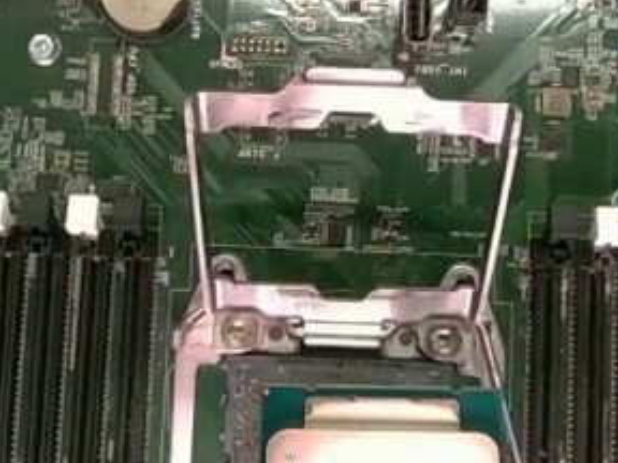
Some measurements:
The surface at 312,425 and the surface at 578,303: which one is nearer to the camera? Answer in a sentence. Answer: The surface at 312,425 is closer.
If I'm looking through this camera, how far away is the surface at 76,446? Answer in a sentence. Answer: It's about 0.199 m away.
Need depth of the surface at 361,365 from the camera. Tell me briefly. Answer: About 0.196 m.
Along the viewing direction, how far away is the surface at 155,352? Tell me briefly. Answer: Estimated at 0.200 m.
